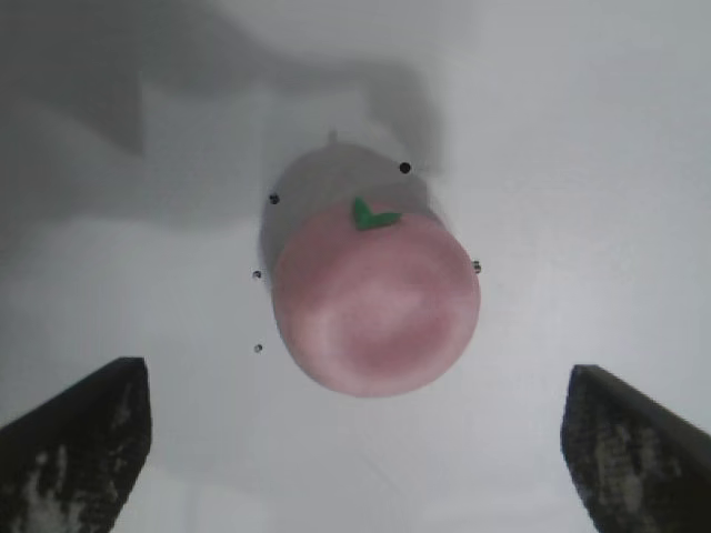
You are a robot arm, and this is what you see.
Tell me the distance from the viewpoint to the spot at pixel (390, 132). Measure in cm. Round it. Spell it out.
Twenty centimetres
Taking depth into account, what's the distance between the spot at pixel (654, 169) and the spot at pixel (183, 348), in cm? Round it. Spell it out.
Nineteen centimetres
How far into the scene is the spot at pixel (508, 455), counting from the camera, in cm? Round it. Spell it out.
Twenty-two centimetres
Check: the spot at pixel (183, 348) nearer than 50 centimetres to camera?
Yes
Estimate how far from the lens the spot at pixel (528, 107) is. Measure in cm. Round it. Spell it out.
Twenty centimetres
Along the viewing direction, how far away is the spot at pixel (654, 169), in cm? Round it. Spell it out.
Twenty centimetres
